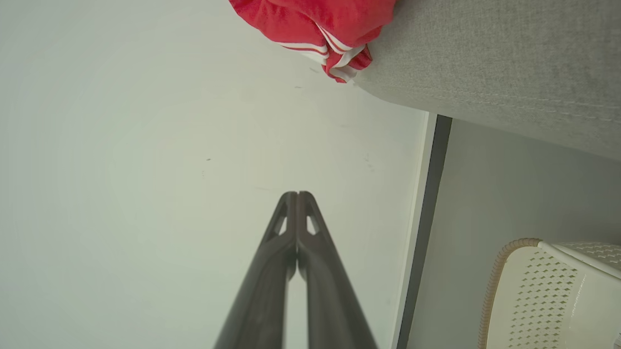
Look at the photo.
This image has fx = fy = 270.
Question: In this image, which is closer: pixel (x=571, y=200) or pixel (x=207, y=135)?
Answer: pixel (x=571, y=200)

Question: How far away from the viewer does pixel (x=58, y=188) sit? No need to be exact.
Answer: 23 inches

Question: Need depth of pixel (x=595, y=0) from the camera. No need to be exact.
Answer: 4 inches

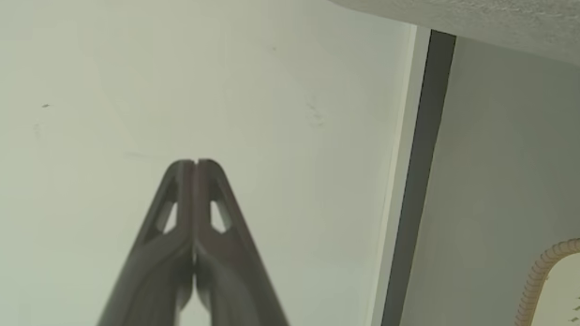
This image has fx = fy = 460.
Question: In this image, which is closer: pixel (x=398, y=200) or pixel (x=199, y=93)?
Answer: pixel (x=199, y=93)

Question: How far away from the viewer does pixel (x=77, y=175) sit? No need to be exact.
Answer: 25 inches

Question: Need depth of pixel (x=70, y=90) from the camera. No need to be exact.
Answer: 22 inches

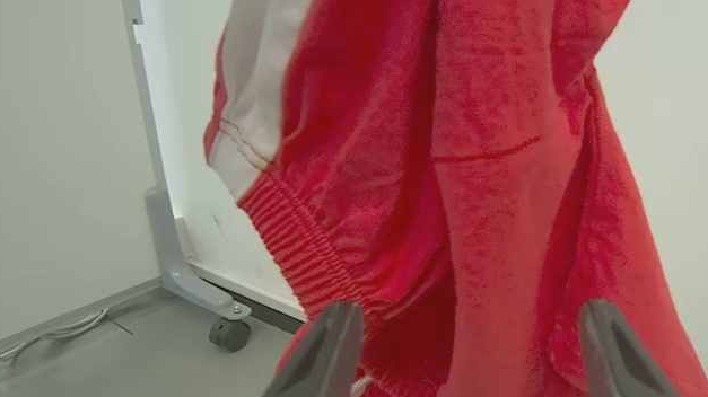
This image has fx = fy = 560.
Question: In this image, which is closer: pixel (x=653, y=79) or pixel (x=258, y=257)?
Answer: pixel (x=653, y=79)

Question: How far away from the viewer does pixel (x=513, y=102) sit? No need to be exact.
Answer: 5 inches

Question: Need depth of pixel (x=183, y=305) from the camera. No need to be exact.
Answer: 44 inches

